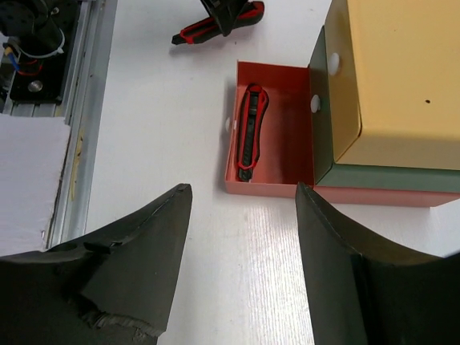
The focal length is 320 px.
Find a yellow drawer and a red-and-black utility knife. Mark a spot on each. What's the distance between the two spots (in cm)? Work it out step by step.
Yellow drawer: at (421, 83), depth ≈ 26.7 cm
Red-and-black utility knife: at (255, 100), depth ≈ 47.6 cm
Gap across the image ≈ 14.5 cm
Depth gap = 47.6 − 26.7 = 20.9 cm
Straight-line distance = √(gap across the image² + depth gap²) = √(14.5² + 20.9²) = 25.4 cm
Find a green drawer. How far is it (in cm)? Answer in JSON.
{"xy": [330, 174], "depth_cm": 32.7}
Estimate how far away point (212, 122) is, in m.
0.48
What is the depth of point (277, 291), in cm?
39.7
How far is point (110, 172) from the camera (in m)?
0.44
